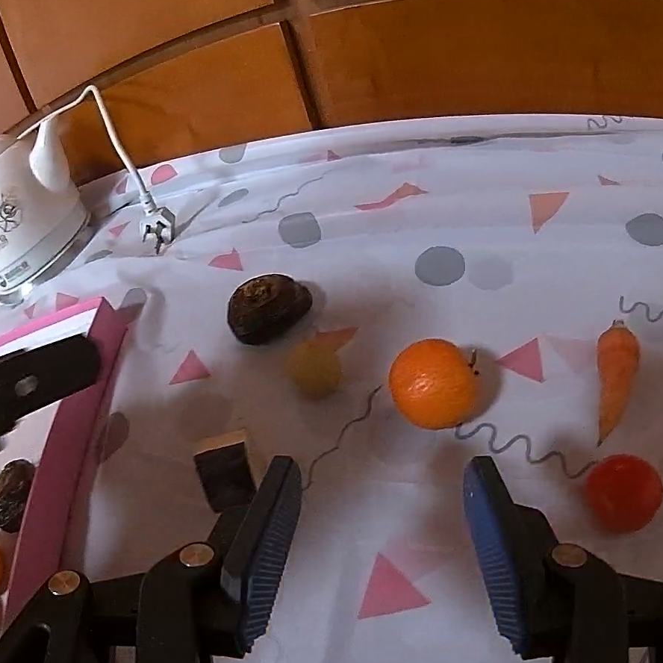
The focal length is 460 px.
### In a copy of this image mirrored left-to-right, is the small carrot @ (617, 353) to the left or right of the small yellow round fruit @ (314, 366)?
Left.

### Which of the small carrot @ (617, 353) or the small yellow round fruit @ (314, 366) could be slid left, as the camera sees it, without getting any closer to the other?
The small yellow round fruit.

